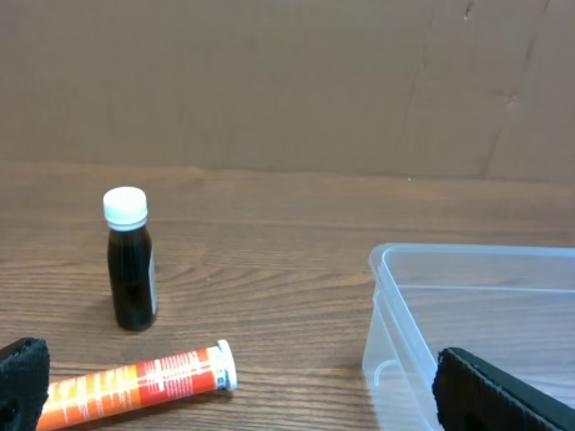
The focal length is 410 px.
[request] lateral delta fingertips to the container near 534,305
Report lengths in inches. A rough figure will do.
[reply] 8 to the right
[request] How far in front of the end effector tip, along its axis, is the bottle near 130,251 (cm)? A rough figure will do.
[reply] 18
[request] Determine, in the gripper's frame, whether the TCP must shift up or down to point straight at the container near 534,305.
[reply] down
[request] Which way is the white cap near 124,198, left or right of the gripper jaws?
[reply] left
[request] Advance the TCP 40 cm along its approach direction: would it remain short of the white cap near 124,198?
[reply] No
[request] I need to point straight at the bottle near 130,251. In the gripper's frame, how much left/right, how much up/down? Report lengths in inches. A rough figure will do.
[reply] 3 to the left / 3 down
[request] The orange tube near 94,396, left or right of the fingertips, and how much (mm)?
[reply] 90 to the left
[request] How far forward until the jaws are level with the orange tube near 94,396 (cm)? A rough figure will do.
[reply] 10
